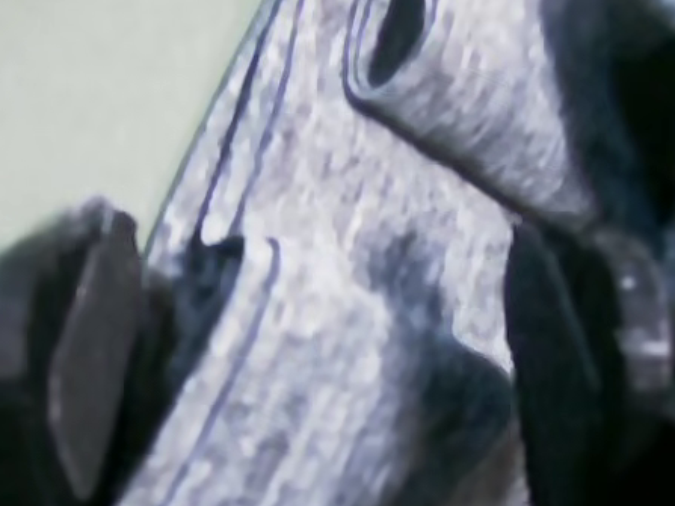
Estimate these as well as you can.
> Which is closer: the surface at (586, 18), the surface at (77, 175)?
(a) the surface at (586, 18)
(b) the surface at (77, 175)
(b)
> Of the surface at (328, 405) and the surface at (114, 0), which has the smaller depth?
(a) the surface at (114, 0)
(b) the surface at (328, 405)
(b)
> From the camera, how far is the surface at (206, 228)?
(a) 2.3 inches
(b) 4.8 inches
(b)
